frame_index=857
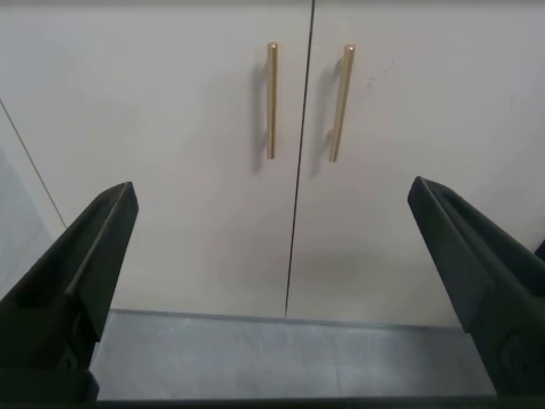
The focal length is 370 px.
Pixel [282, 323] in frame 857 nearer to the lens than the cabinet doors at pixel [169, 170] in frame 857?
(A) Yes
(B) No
(B)
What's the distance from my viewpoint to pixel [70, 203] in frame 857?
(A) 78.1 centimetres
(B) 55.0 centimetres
(B)
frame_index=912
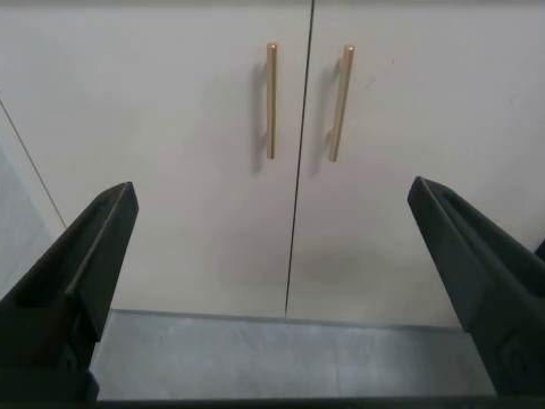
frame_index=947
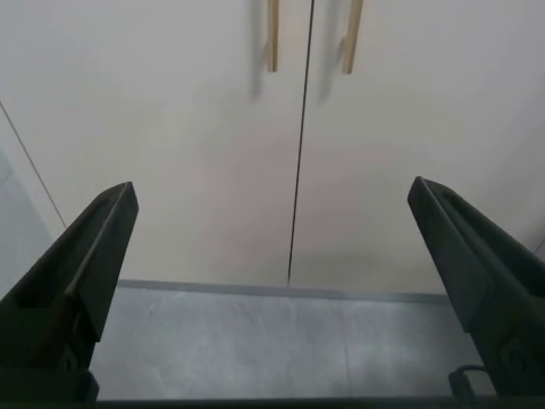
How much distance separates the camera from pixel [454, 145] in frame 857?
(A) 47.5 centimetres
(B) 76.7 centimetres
(A)
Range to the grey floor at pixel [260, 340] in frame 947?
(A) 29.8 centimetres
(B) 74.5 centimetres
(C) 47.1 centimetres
(B)
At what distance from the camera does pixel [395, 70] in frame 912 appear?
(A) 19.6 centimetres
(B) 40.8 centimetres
(B)
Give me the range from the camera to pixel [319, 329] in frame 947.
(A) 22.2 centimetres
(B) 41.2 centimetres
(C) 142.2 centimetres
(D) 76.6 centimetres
(D)
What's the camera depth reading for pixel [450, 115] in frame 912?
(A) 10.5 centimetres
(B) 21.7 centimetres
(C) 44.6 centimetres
(C)
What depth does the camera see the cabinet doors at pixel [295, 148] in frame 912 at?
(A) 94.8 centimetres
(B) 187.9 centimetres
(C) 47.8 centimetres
(C)
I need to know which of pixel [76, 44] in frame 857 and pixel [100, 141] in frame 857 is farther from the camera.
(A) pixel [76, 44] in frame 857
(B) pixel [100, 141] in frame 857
(B)
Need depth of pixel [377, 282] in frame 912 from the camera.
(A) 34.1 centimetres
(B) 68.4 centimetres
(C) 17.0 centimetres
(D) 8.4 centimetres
(B)
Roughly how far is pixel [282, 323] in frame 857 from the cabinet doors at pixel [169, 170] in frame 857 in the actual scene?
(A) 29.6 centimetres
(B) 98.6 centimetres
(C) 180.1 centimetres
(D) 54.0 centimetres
(D)
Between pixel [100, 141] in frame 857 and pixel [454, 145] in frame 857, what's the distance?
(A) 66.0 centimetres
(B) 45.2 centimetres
(B)
